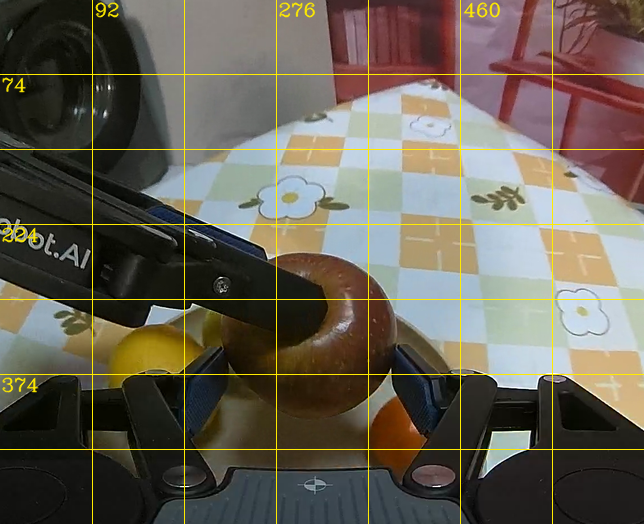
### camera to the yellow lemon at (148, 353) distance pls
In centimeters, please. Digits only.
18.3

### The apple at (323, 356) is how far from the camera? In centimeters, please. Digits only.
12.2

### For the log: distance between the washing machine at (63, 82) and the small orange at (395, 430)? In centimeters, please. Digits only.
116.7

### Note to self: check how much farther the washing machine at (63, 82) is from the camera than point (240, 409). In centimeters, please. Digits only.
68.9

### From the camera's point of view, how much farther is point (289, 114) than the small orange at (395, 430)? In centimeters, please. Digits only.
94.4

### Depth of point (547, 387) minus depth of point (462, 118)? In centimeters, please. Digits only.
-34.0

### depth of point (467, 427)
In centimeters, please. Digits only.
7.3

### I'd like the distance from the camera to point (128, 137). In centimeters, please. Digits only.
102.1

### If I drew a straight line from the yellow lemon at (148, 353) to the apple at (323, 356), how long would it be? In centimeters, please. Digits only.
10.2

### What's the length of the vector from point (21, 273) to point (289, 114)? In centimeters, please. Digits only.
113.4

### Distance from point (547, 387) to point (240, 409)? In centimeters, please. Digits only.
17.2

